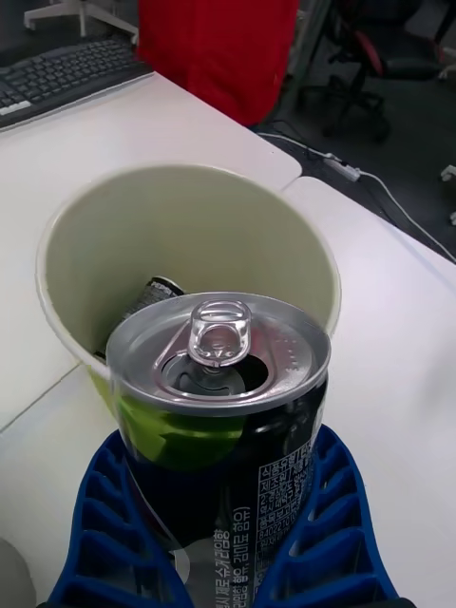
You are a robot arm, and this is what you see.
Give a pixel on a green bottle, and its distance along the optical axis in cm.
I'd need a view that shows the green bottle, and this one doesn't.
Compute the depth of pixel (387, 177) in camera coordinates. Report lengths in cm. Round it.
222 cm
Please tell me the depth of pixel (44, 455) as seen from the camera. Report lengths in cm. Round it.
38 cm
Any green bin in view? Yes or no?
Yes
